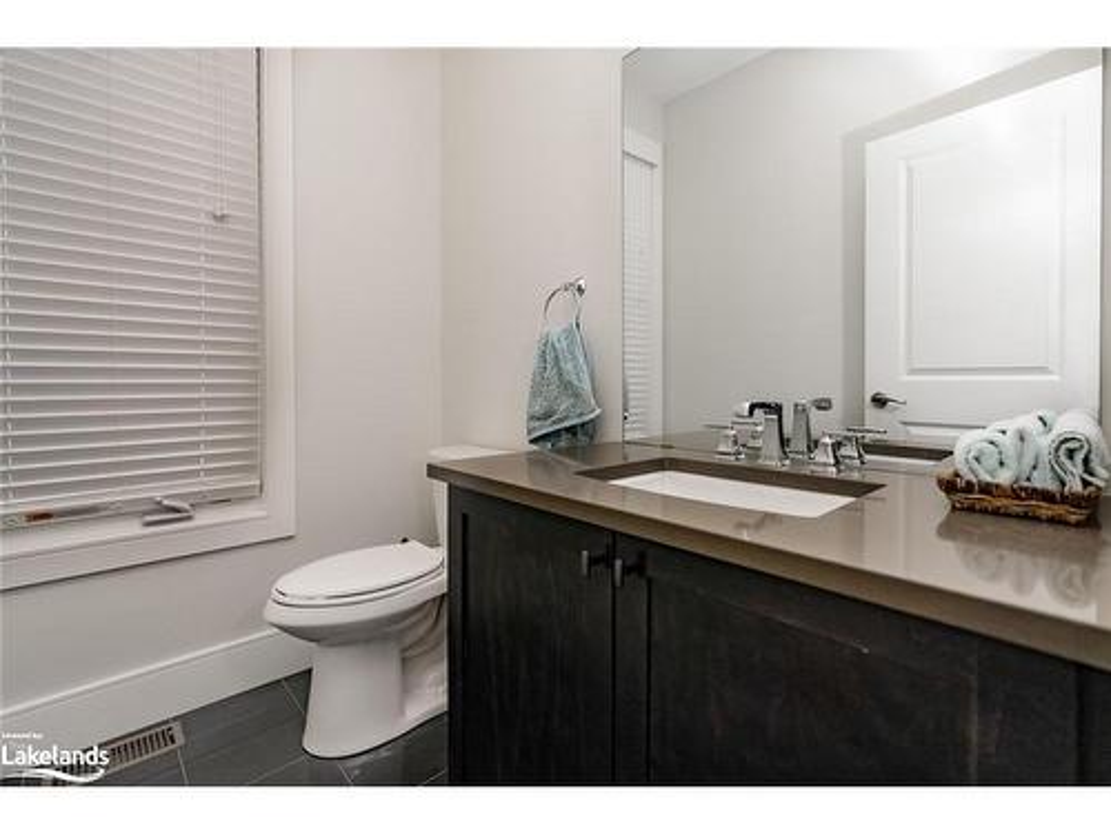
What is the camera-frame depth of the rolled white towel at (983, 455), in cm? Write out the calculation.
Edges: (952, 456), (1013, 456)
Real size parallel to the image plane ≈ 8.0 cm
Size in pixels = 1013 - 952 = 61 px
Focal length ≈ 540 px
Depth = focal length × real size / size in pixels = 540 × 8.0 / 61 = 70.8 cm
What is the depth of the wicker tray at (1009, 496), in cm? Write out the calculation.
Edges: (937, 486), (1099, 507)
Real size parallel to the image plane ≈ 20.7 cm
Size in pixels = √((1099 - 937)² + (507 - 486)²) = 163 px
Depth = focal length × real size / size in pixels = 540 × 20.7 / 163 = 68.6 cm
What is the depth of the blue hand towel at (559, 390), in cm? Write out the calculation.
Edges: (560, 325), (560, 439)
Real size parallel to the image plane ≈ 32.9 cm
Size in pixels = 439 - 325 = 114 px
Depth = focal length × real size / size in pixels = 540 × 32.9 / 114 = 155.8 cm
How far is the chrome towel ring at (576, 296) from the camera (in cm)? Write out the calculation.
Edges: (579, 276), (579, 322)
Real size parallel to the image plane ≈ 14.2 cm
Size in pixels = 322 - 276 = 46 px
Depth = focal length × real size / size in pixels = 540 × 14.2 / 46 = 166.7 cm
